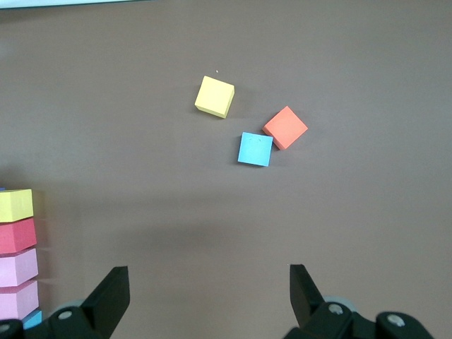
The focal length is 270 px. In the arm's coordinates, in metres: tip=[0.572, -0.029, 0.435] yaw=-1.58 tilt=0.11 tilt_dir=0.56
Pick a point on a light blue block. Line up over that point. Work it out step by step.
Light blue block: pixel (255, 151)
Going straight down, the gripper lands at: (232, 192)
Offset right in the image ≈ 0.048 m
Offset up in the image ≈ 0.086 m
Image right, in the arm's axes = (cos(yaw), sin(yaw)) = (cos(-1.58), sin(-1.58)) = (-0.009, -1.000)
Image up, in the arm's axes = (-sin(yaw), cos(yaw)) = (1.000, -0.009)
Move = offset right × image right + offset up × image up = 0.048 × (-0.009, -1.000) + 0.086 × (1.000, -0.009) = (0.086, -0.049) m
Target = tip + move = (0.572, -0.029) + (0.086, -0.049) = (0.658, -0.078) m
Distance to move = √(0.086² + (-0.049)²) = 0.099 m
Already lined up (within 0.02 m)? 0.099 ≥ 0.02, so no
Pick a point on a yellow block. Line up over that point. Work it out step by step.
Yellow block: pixel (215, 94)
Going straight down, the gripper lands at: (232, 192)
Offset right in the image ≈ -0.028 m
Offset up in the image ≈ 0.199 m
Image right, in the arm's axes = (cos(yaw), sin(yaw)) = (cos(-1.58), sin(-1.58)) = (-0.009, -1.000)
Image up, in the arm's axes = (-sin(yaw), cos(yaw)) = (1.000, -0.009)
Move = offset right × image right + offset up × image up = -0.028 × (-0.009, -1.000) + 0.199 × (1.000, -0.009) = (0.199, 0.026) m
Target = tip + move = (0.572, -0.029) + (0.199, 0.026) = (0.771, -0.003) m
Distance to move = √(0.199² + 0.026²) = 0.201 m
Already lined up (within 0.02 m)? 0.201 ≥ 0.02, so no
